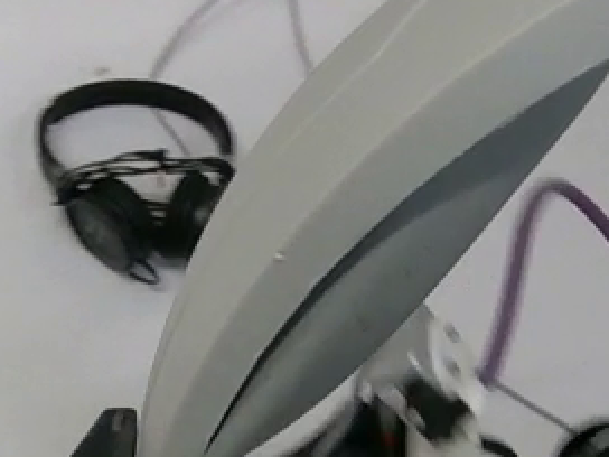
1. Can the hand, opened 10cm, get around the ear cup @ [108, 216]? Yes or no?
yes
